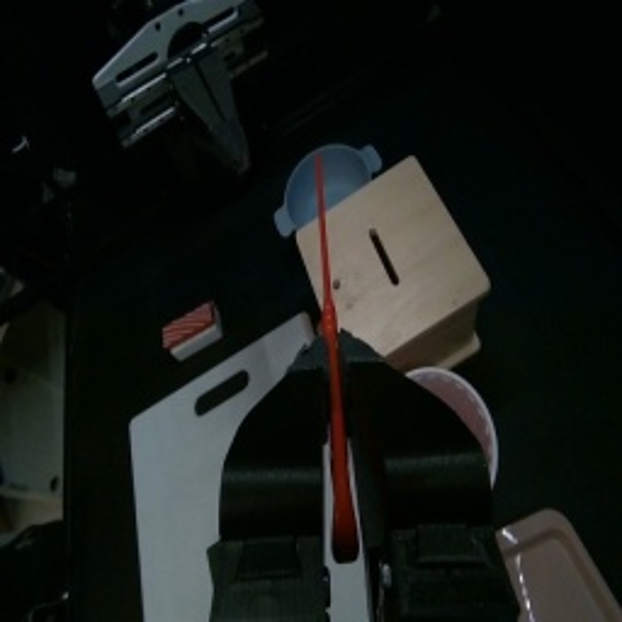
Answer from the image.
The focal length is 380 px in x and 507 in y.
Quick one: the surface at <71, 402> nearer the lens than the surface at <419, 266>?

No

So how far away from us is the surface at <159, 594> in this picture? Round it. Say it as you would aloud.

Thirty-nine centimetres

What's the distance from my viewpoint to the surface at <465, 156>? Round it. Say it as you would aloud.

Fifty-three centimetres

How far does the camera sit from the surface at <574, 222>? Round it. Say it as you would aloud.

Forty-five centimetres

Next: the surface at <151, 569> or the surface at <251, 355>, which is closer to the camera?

The surface at <151, 569>

